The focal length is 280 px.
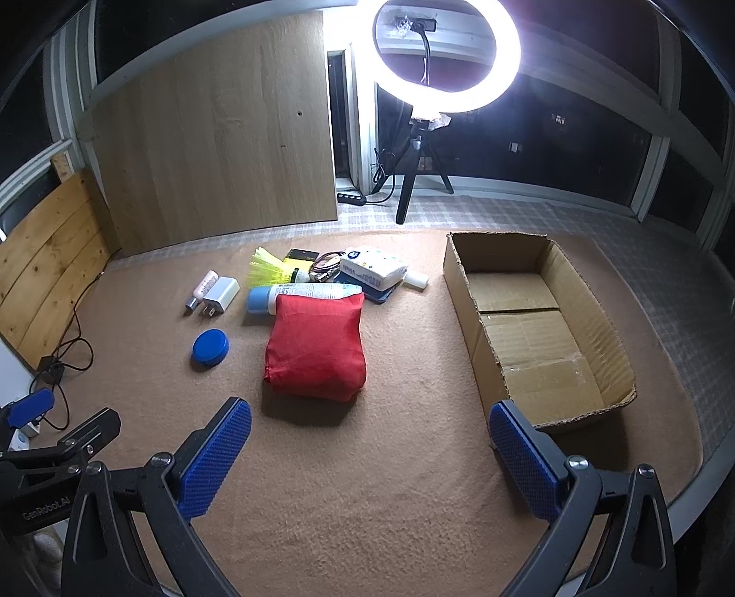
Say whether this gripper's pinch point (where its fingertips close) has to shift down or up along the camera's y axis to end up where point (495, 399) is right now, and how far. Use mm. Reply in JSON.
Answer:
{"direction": "down", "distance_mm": 35}

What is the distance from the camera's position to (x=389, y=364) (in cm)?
30.0

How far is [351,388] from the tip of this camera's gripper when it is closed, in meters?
0.128

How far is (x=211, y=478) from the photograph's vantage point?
0.070m

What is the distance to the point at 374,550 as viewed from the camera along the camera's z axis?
0.581 feet

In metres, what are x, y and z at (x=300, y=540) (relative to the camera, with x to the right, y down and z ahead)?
(-0.058, 0.191, 0.183)

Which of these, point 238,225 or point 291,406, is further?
point 238,225

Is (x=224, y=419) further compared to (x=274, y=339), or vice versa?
(x=274, y=339)

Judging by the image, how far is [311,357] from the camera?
26.1cm

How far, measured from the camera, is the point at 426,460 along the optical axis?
0.230 m

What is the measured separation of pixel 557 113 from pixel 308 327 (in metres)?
0.747

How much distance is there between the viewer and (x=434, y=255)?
1.376 feet

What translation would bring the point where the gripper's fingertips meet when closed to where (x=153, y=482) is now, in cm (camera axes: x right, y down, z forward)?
(-5.9, 0.8, -7.9)

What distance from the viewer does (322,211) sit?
489 mm

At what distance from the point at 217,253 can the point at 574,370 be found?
22.99 inches

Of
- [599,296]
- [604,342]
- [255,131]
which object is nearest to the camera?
[604,342]

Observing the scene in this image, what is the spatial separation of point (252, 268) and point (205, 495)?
32.3cm

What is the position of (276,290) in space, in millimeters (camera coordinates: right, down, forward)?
(-115, -34, 339)

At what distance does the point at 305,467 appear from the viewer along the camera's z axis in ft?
0.755

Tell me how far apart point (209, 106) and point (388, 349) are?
513 millimetres

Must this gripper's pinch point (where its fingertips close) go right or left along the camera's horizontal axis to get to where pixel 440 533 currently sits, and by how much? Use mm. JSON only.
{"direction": "right", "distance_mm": 60}

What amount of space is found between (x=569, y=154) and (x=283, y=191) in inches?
27.96

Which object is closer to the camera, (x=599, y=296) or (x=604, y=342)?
(x=604, y=342)

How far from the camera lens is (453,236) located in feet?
1.134

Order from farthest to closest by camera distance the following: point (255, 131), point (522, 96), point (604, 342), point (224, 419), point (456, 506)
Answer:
1. point (522, 96)
2. point (255, 131)
3. point (604, 342)
4. point (456, 506)
5. point (224, 419)

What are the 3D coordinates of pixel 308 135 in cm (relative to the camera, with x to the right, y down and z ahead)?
(-10.0, -30.8, 39.8)

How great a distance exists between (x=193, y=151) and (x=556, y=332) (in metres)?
0.665
